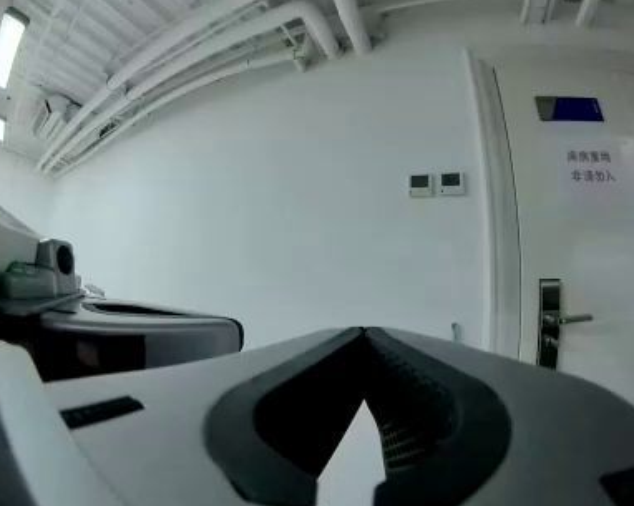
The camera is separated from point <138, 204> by 172.2 centimetres.
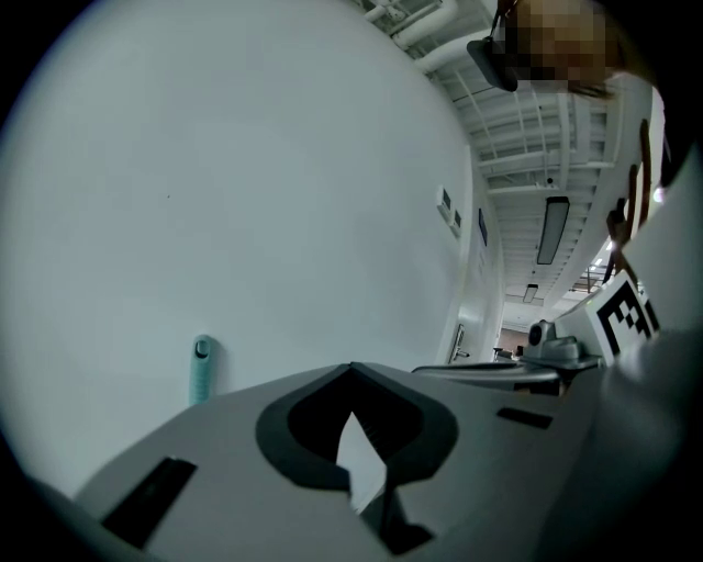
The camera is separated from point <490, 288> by 129.1 centimetres.
